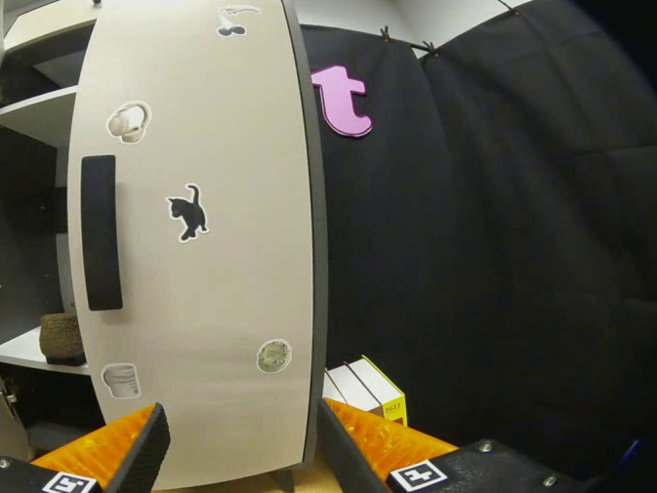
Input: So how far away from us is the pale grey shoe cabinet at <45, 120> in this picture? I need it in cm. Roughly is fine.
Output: That's 35 cm.
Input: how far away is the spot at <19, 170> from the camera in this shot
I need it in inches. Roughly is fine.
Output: That's 14 in.
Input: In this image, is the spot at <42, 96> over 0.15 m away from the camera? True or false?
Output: true
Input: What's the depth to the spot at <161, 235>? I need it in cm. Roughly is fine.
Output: Somewhere near 28 cm.
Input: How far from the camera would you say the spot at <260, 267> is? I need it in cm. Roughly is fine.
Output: About 33 cm.
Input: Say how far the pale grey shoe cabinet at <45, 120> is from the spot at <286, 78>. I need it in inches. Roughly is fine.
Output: I'd say 18 in.
